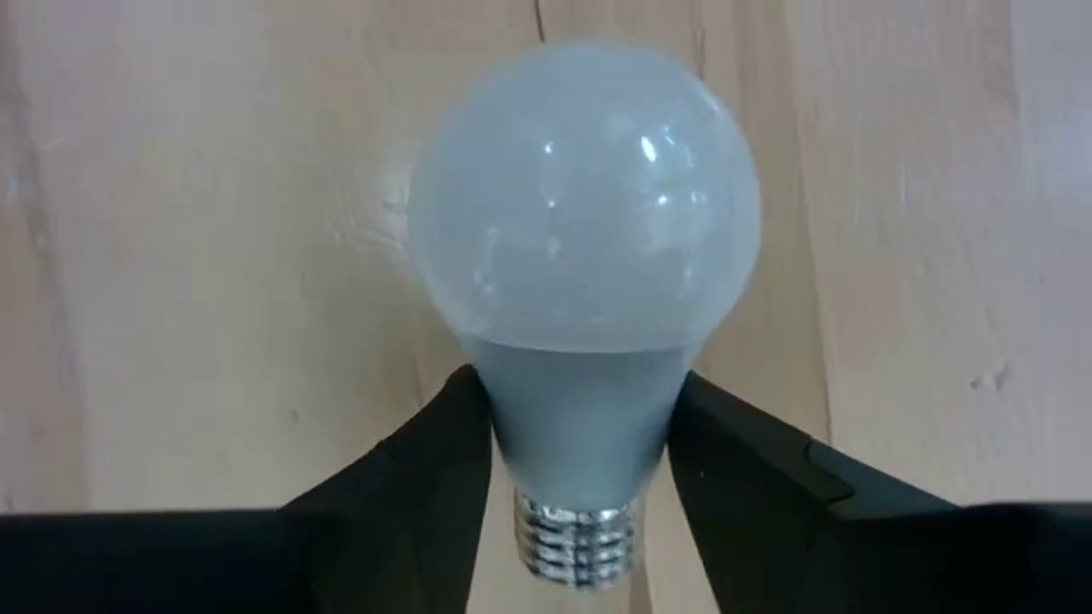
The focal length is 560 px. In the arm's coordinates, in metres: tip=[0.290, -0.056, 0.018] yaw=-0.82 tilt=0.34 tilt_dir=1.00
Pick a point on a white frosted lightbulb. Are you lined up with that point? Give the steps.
White frosted lightbulb: at (586, 203)
Spot straight below the gripper: (597, 398)
Error right in the image ≈ -0.002 m
Error up in the image ≈ 0.035 m
Image right, in the arm's axes = (cos(yaw), sin(yaw)) = (cos(-0.82), sin(-0.82)) = (0.682, -0.731)
Image up, in the arm's axes = (-sin(yaw), cos(yaw)) = (0.731, 0.682)
Move = error right · image right + error up · image up = -0.002 · (0.682, -0.731) + 0.035 · (0.731, 0.682) = (0.024, 0.025) m
New position = tip + move = (0.290, -0.056) + (0.024, 0.025) = (0.314, -0.031) m
Length of the move = √(0.024² + 0.025²) = 0.035 m
Lined up (within 0.02 m)? 0.035 ≥ 0.02, so no
